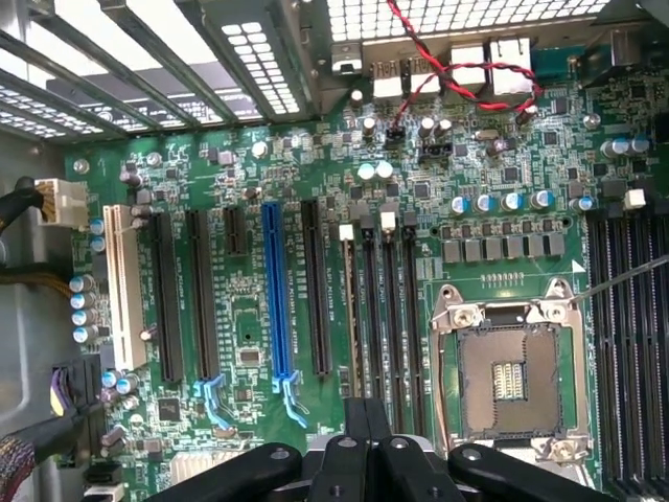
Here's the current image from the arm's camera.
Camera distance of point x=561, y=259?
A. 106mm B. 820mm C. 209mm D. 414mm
C
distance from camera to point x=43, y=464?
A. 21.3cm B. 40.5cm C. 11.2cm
A
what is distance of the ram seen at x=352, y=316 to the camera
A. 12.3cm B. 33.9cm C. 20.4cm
C
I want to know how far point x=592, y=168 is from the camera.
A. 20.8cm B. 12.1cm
A
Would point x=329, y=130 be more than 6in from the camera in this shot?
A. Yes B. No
A
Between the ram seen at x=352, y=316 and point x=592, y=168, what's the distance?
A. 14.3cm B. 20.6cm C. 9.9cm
A
